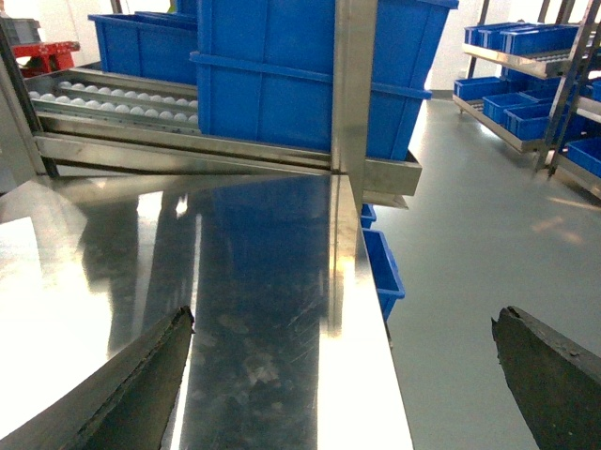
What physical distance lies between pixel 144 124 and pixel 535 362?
100.0 cm

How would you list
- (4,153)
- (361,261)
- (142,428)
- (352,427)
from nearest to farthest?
(142,428) → (352,427) → (361,261) → (4,153)

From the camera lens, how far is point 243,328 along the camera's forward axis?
0.384 metres

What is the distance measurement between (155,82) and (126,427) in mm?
1254

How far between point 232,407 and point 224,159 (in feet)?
1.802

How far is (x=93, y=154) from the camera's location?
2.406 ft

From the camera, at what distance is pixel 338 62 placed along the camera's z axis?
0.644m

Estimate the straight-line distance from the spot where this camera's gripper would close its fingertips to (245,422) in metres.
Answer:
0.239

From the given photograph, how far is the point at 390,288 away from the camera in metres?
1.156

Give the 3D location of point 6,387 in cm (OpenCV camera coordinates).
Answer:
(-26.0, 13.4, 32.1)

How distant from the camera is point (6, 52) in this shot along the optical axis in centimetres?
63.9

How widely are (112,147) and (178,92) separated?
48.4 centimetres

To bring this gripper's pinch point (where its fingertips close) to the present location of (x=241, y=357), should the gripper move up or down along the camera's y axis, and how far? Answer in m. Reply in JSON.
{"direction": "down", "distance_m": 0.095}

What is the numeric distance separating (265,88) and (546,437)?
764 mm

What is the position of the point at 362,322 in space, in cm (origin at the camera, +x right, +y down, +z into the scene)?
(5.7, 9.5, 39.3)

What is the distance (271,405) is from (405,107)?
0.646 m

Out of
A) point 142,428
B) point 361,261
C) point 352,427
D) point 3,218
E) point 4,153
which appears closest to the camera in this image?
point 142,428

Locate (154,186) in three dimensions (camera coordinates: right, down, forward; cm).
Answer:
(-28.5, -8.7, 69.4)

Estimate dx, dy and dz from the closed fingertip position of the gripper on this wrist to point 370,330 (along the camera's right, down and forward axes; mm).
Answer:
(56, 78, 282)

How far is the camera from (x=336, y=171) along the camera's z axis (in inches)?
29.37

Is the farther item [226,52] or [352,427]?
[226,52]

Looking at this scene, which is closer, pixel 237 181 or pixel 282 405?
pixel 282 405

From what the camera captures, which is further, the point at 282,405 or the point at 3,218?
the point at 3,218

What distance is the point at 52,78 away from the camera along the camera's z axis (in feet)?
3.366

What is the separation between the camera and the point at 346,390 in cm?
32.1

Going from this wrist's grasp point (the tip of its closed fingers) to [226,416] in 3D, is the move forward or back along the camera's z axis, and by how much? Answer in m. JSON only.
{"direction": "forward", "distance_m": 0.198}

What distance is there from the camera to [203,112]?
0.788 meters
